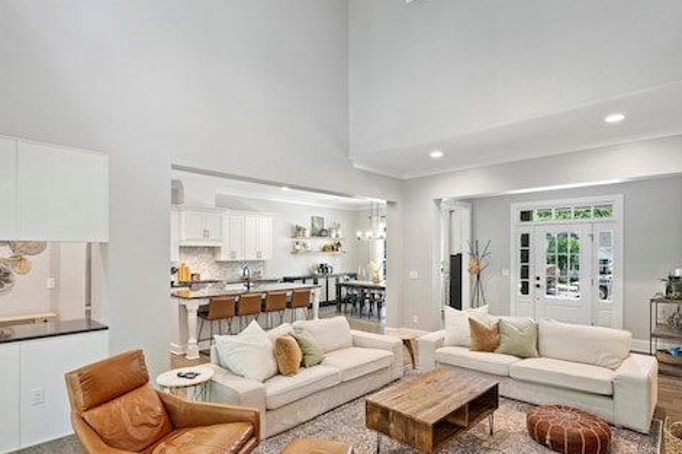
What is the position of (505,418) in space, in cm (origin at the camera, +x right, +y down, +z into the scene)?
(151, 175, 336)

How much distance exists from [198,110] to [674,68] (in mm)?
4423

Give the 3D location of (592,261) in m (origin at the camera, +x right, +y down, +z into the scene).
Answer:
(4.08, 0.58, 6.11)

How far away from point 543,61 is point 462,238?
4.11 meters

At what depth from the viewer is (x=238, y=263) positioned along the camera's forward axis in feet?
29.6

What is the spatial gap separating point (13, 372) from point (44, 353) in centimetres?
22

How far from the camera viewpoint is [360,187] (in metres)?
6.13

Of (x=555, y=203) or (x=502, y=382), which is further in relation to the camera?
(x=555, y=203)

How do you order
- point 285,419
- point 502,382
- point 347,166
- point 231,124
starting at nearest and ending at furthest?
point 285,419, point 502,382, point 231,124, point 347,166

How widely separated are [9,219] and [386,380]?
377 centimetres

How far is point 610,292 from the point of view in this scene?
232 inches

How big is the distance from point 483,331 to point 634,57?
2.90 m

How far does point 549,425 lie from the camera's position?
2.83 meters

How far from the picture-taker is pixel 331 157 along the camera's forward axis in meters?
5.64

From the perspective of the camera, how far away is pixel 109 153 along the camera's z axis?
3.69 metres

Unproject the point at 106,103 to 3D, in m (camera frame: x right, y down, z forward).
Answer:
(-2.13, -1.11, 3.70)

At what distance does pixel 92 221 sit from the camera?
3.50 m

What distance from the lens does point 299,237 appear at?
10571mm

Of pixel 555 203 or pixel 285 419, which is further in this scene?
pixel 555 203

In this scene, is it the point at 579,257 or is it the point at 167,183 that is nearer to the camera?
the point at 167,183

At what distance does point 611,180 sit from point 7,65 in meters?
6.23

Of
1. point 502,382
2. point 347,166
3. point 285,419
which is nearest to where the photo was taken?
point 285,419

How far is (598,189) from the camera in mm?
6111
